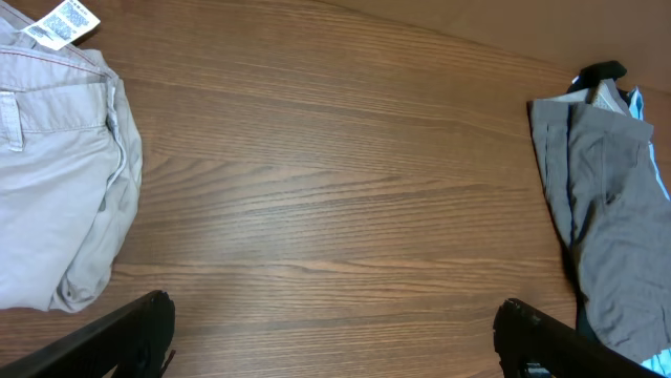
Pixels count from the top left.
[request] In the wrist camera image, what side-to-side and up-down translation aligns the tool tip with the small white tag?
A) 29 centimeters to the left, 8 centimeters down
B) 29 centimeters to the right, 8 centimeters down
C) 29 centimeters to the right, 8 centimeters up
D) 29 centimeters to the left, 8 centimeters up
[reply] D)
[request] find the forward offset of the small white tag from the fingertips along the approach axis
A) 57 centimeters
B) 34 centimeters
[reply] B)
